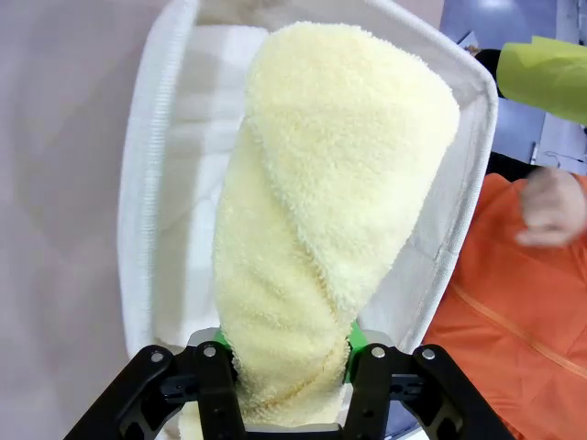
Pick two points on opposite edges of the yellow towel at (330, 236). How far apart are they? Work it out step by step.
Physical size ≈ 5.9 cm
Opposite edges: (223, 191), (392, 262)
Size in pixels = √((392 - 223)² + (262 - 191)²) = 183 px
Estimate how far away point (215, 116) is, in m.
0.24
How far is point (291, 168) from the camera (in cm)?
9.2
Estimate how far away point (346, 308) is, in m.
0.10
